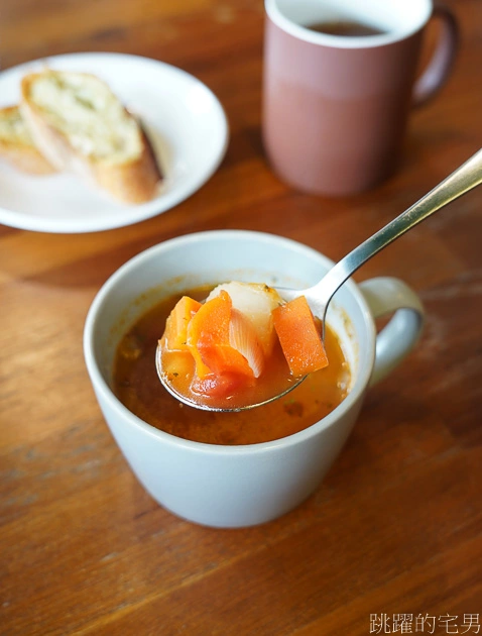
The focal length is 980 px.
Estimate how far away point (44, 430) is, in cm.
38.4
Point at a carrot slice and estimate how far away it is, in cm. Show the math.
Position in the image: (215, 339)
Edge pixels: (207, 301), (222, 374)
Apparent span = sqrt((222 - 207)^2 + (374 - 301)^2) = 75 px
Physical span: about 2.5 cm
Distance = focal length * physical span / apparent span = 980 * 2.5 / 75 = 32.7 cm
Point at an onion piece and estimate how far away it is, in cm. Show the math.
Position in the image: (246, 341)
Edge pixels: (232, 309), (260, 374)
Apparent span = sqrt((260 - 232)^2 + (374 - 309)^2) = 71 px
Physical span: about 2.4 cm
Distance = focal length * physical span / apparent span = 980 * 2.4 / 71 = 33.1 cm
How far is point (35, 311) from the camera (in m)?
0.429
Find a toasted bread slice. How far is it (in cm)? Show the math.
Position in the image: (90, 133)
Edge pixels: (25, 76), (155, 193)
Apparent span = sqrt((155 - 25)^2 + (193 - 76)^2) = 175 px
Physical span: about 8.9 cm
Distance = focal length * physical span / apparent span = 980 * 8.9 / 175 = 49.8 cm
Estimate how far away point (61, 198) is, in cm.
48.0
